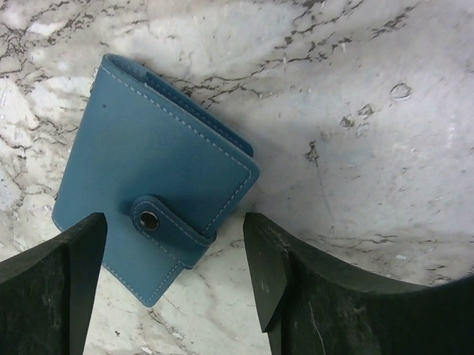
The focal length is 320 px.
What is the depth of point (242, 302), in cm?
17.7
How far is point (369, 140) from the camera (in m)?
0.12
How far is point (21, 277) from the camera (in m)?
0.07
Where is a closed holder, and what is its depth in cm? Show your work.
Pixel: (148, 163)
Opposite edges: (77, 133), (215, 238)
Apparent size = √((215 − 77)² + (238 − 133)²) = 173 px
True size ≈ 7.7 cm
Distance from the camera = focal length × true size ÷ apparent size = 320 × 7.7 ÷ 173 = 14.2 cm
